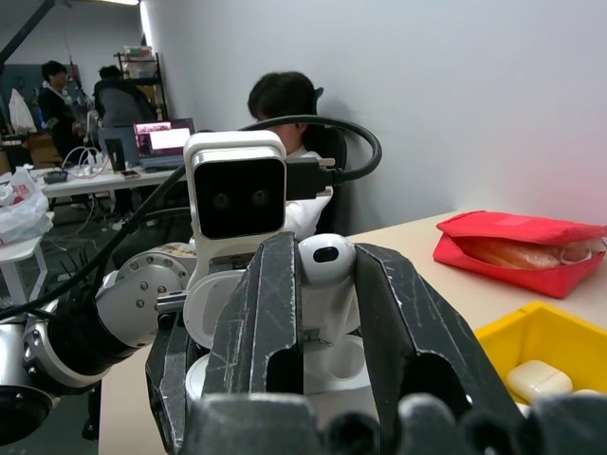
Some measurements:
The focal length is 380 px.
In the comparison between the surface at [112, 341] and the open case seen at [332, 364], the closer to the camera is the open case seen at [332, 364].
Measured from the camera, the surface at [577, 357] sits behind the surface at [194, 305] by 20.8 cm.
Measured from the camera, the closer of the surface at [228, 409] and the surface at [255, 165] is the surface at [228, 409].
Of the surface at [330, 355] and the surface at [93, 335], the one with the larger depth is the surface at [93, 335].
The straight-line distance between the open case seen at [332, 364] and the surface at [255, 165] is 8.5 cm.
